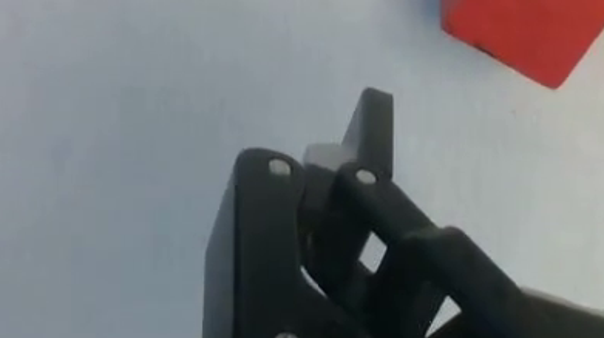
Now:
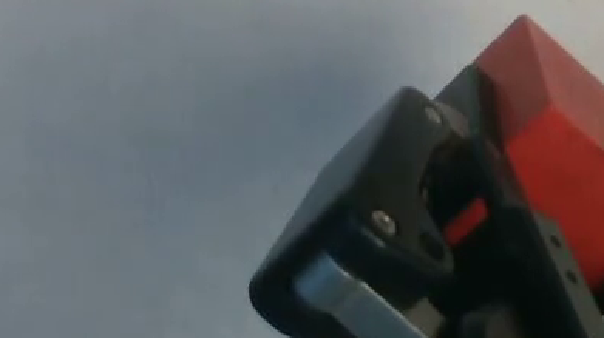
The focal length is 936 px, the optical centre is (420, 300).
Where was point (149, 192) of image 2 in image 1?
[235, 73]
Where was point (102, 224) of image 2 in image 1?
[191, 108]
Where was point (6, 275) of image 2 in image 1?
[103, 163]
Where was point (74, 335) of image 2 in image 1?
[170, 225]
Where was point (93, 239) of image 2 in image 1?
[183, 125]
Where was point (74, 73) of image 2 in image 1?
out of view
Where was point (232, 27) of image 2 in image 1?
out of view
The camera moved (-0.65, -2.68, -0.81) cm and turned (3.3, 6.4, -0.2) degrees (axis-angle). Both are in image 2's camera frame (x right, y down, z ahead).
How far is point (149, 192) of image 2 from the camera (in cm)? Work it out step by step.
Match in image 1: (235, 73)
Lens distortion: small
Corrected for the turn = (235, 73) rotated by (-3.3, -6.4, 0.2) degrees = (127, 123)
Parallax in y = 123 - 192 = -69 px
Pixels from centre = 123 - 300 = -177 px
Depth = (focal length · move down - pixels from centre · move ahead) / parallax = (936 · (-2.68) - (-177) · (-0.81)) / (-69) = (-2508.48 - 143.37) / (-69) = -2651.85 / (-69) = 38.4 cm
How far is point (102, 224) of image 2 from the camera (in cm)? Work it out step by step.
Match in image 1: (191, 108)
Lens distortion: small
Corrected for the turn = (191, 108) rotated by (-3.3, -6.4, 0.2) degrees = (80, 157)
Parallax in y = 157 - 224 = -67 px
Pixels from centre = 157 - 300 = -143 px
Depth = (focal length · move down - pixels from centre · move ahead) / parallax = (936 · (-2.68) - (-143) · (-0.81)) / (-67) = (-2508.48 - 115.83) / (-67) = -2624.31 / (-67) = 39.2 cm
